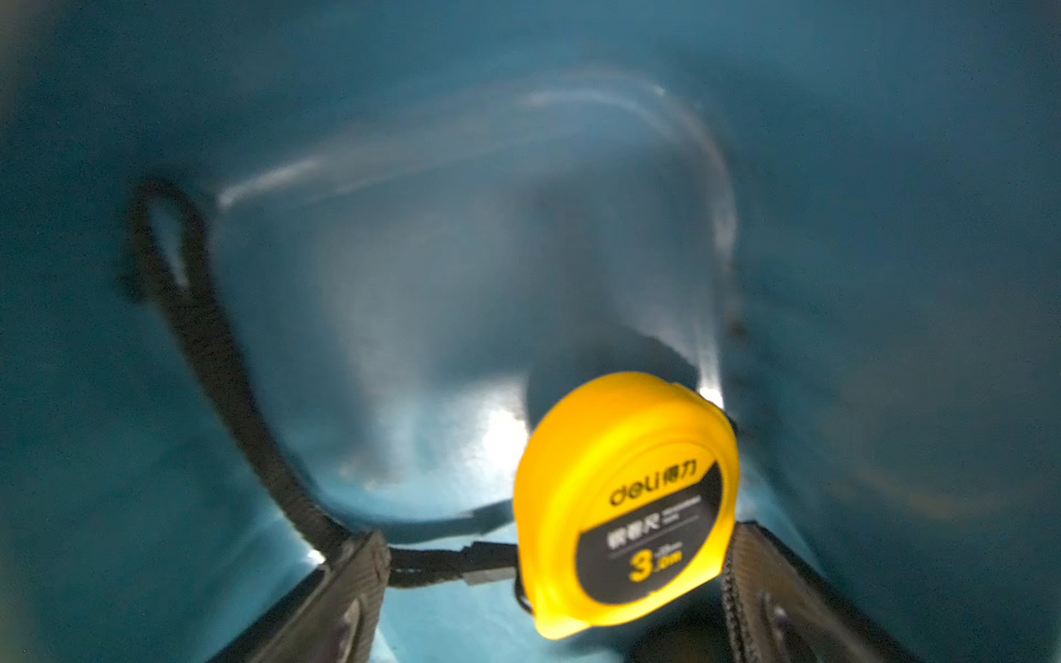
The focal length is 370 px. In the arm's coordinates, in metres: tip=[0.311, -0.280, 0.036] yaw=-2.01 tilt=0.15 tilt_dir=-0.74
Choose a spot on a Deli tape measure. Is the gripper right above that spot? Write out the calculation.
Deli tape measure: pixel (624, 500)
Where the gripper would land: (543, 542)
Gap right in the picture ≈ 0.018 m
Gap up in the picture ≈ 0.018 m
Picture right, in the arm's axes = (cos(yaw), sin(yaw)) = (cos(-2.01), sin(-2.01)) = (-0.425, -0.905)
Picture up, in the arm's axes = (-sin(yaw), cos(yaw)) = (0.905, -0.425)
Move = gap right × picture right + gap up × picture up = 0.018 × (-0.425, -0.905) + 0.018 × (0.905, -0.425) = (0.009, -0.024) m
New position = tip + move = (0.311, -0.280) + (0.009, -0.024) = (0.320, -0.304) m
Distance to move = √(0.009² + (-0.024)²) = 0.026 m
Lined up (within 0.02 m)? 0.026 ≥ 0.02, so no
